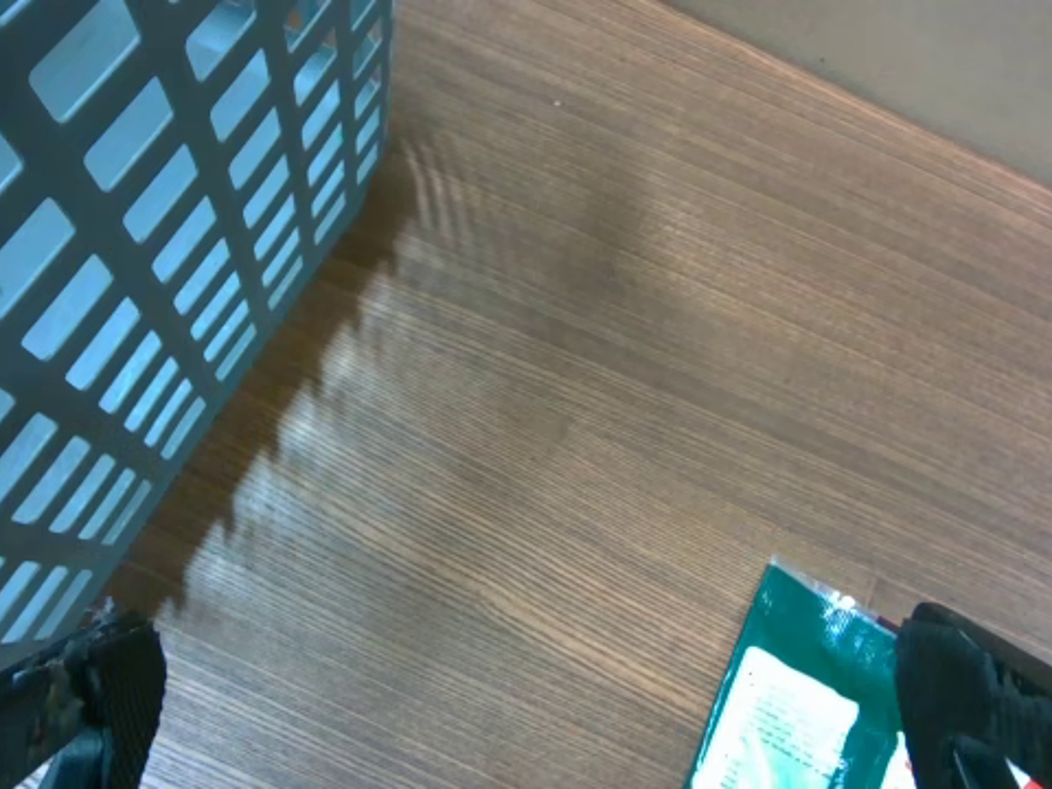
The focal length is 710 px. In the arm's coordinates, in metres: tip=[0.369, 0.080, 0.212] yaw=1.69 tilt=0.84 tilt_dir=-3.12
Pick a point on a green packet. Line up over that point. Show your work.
Green packet: pixel (803, 722)
Spot straight below the gripper: (473, 666)
Offset right in the picture ~ 0.140 m
Offset up in the picture ~ -0.022 m
Picture right, in the arm's axes = (cos(yaw), sin(yaw)) = (cos(1.69), sin(1.69)) = (-0.119, 0.993)
Picture up, in the arm's axes = (-sin(yaw), cos(yaw)) = (-0.993, -0.119)
Move = offset right * picture right + offset up * picture up = 0.140 * (-0.119, 0.993) + (-0.022) * (-0.993, -0.119) = (0.005, 0.142) m
Target = tip + move = (0.369, 0.080) + (0.005, 0.142) = (0.374, 0.222) m
Length of the move = sqrt(0.005**2 + 0.142**2) = 0.142 m
Lined up before moving (within 0.02 m)? 0.142 >= 0.02, so no
